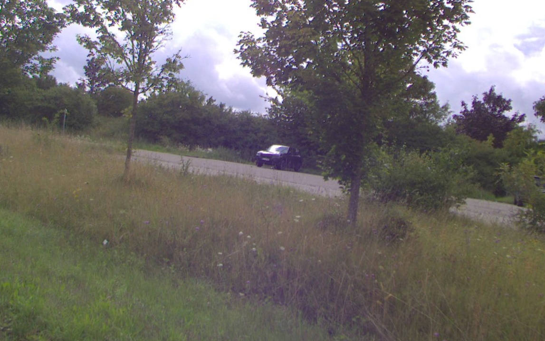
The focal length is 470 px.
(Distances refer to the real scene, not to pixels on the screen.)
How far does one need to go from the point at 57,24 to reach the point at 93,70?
37348mm

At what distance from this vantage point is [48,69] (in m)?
17.3

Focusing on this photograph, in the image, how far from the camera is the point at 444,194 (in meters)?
12.7

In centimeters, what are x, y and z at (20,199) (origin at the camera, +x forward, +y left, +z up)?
(897, 490, -54)

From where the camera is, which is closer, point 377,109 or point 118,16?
point 377,109

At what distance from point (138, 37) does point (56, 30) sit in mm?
6698

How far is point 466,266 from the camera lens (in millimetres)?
7271

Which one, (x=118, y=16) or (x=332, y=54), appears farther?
(x=118, y=16)

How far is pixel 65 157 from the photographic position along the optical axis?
16.2 m

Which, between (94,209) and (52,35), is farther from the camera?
(52,35)

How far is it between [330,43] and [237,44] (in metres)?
1.78

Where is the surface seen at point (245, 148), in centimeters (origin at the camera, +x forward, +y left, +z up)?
(3902, 227, 181)

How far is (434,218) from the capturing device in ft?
37.2

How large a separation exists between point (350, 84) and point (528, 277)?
164 inches

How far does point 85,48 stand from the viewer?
1079 cm

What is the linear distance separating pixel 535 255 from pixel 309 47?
17.3 ft

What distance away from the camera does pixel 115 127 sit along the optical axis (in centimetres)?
4211

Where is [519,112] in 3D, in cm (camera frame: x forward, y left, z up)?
(4170, -2164, 492)

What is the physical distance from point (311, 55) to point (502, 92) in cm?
4040

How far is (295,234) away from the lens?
23.6 ft

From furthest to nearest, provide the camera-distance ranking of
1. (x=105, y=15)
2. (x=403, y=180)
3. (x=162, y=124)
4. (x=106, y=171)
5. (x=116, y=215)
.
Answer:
1. (x=162, y=124)
2. (x=403, y=180)
3. (x=105, y=15)
4. (x=106, y=171)
5. (x=116, y=215)

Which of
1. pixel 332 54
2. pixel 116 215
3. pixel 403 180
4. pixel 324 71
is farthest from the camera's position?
pixel 403 180

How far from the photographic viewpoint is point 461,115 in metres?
43.9
